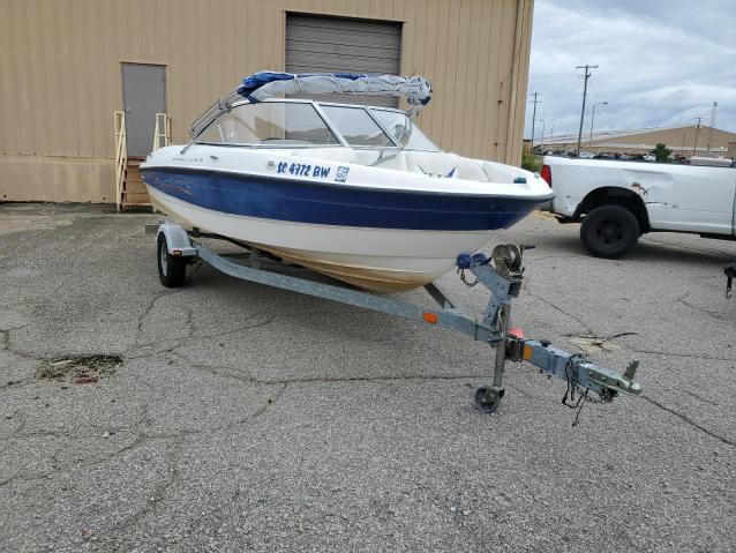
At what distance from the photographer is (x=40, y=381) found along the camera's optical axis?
3.73 m

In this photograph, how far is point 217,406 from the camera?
11.4 feet

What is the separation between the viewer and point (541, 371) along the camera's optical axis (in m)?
3.28

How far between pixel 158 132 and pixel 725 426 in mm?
11023

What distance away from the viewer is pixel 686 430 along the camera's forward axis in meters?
3.40

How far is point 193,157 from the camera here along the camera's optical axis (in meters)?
5.55

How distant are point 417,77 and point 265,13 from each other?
309 inches

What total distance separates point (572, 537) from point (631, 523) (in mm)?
304

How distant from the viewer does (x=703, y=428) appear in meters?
3.42

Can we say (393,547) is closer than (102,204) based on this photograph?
Yes

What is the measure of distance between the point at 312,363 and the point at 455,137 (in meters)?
10.2

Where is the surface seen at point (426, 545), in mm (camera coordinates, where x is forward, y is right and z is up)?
(2360, 236, -1088)

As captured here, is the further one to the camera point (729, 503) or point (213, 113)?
point (213, 113)

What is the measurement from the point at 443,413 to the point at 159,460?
1604 mm

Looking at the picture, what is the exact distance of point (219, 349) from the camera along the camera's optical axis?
4.41 metres

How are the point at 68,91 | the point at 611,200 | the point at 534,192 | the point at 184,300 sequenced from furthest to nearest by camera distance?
the point at 68,91, the point at 611,200, the point at 184,300, the point at 534,192

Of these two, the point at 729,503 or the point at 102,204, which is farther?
the point at 102,204

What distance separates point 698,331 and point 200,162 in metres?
4.81

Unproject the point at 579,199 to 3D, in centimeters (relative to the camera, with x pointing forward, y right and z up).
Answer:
(866, 314, 115)

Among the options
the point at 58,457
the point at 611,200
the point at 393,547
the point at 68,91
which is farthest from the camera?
the point at 68,91

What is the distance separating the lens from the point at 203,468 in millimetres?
2829

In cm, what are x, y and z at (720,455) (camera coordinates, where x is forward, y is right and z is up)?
(312, 188, -96)

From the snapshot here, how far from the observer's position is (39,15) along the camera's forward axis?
11409 mm
